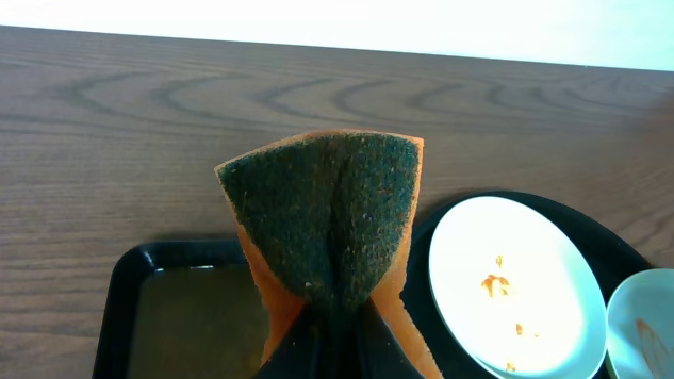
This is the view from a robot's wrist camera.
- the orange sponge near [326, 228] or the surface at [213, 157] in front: the orange sponge near [326, 228]
